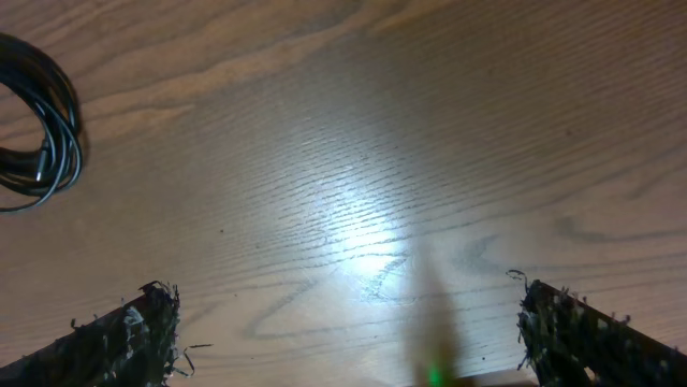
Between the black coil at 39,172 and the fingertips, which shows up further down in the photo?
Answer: The fingertips are further down in the photo.
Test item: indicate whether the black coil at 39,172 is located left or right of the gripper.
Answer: Left, I think.
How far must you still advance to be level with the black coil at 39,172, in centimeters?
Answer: Around 19.2 centimeters to go.
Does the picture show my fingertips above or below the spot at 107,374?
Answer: In the picture, the fingertips are above the spot at 107,374.
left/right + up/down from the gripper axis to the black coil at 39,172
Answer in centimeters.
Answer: You'd move 25.0 centimeters left and 3.2 centimeters down.
